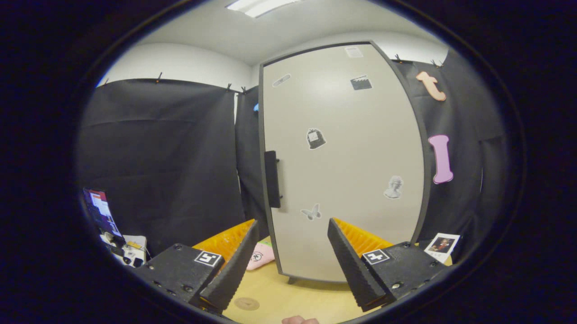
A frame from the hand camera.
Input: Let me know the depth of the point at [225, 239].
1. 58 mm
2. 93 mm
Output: 2
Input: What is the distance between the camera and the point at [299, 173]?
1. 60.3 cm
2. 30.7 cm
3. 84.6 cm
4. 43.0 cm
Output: 2
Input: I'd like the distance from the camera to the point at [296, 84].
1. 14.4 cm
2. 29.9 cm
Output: 2
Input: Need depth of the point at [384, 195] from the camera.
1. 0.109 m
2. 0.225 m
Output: 2
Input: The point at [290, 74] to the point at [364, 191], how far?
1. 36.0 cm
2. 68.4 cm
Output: 1
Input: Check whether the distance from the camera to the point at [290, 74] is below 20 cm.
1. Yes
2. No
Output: 2
